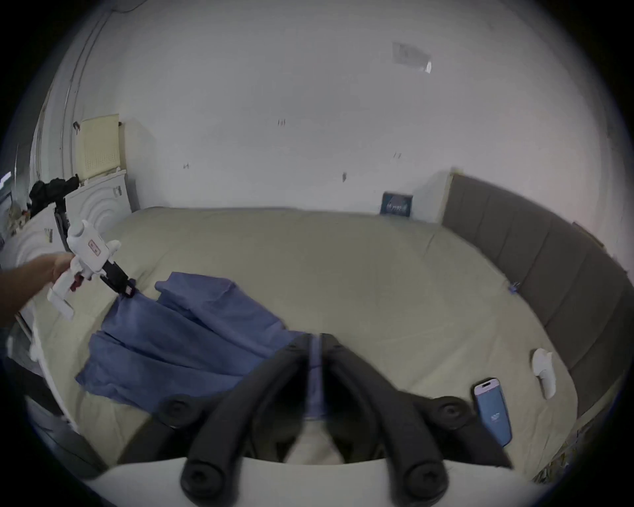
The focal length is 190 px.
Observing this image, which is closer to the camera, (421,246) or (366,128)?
(421,246)

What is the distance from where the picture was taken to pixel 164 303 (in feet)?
1.03

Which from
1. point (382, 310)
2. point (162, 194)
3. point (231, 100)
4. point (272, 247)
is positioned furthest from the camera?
point (162, 194)

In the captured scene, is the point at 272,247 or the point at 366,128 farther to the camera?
the point at 366,128

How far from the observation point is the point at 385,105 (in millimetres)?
714

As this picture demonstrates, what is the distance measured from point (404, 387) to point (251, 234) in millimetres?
636

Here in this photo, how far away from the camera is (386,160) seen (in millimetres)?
862

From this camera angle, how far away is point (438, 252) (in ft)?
1.91

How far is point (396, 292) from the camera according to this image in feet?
1.35

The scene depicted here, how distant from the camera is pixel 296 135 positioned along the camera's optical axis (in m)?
0.83

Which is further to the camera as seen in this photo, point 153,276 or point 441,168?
point 441,168

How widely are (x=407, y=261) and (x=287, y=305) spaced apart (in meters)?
0.38

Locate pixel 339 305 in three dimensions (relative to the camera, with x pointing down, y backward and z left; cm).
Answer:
(10.8, -37.7, -4.6)

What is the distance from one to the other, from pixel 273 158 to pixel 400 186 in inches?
27.50

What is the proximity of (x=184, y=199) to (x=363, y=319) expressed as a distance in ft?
4.22

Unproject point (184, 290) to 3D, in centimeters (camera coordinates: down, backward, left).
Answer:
(8.5, -36.2, 30.9)

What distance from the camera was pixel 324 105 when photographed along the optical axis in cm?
74.4

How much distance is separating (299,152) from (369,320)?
0.86 meters

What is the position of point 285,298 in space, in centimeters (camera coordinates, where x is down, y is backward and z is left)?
(9.5, -39.0, 6.8)

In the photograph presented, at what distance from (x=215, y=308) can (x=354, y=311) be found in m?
0.28

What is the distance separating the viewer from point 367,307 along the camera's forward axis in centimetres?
37.4

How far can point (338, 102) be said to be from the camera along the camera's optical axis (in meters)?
0.73

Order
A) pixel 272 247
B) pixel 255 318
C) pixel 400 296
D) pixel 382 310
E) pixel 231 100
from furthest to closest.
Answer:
1. pixel 231 100
2. pixel 272 247
3. pixel 400 296
4. pixel 382 310
5. pixel 255 318
